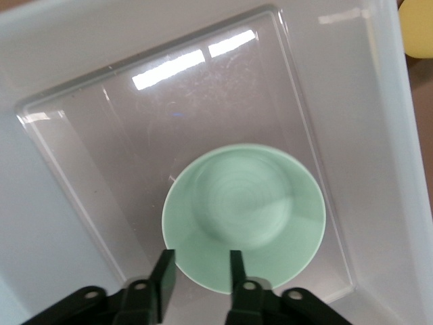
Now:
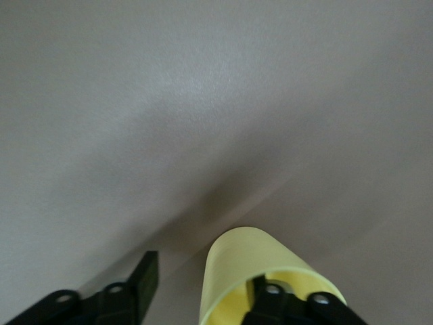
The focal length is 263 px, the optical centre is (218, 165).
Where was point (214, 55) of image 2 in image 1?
out of view
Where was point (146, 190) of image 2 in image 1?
out of view
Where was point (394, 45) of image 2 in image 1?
out of view
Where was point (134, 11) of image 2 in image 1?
out of view
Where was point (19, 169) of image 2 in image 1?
out of view
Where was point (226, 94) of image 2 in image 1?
out of view
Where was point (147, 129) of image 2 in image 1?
out of view
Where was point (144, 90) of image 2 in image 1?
out of view
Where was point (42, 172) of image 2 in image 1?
out of view
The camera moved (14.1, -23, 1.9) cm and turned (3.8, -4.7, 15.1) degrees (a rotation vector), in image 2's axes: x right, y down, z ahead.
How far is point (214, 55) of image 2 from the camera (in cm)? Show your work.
In image 1: out of view, so can't triangulate
Depth by eye ≈ 18.6 cm
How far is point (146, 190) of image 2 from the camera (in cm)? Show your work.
In image 1: out of view, so can't triangulate
Depth by eye ≈ 19.3 cm
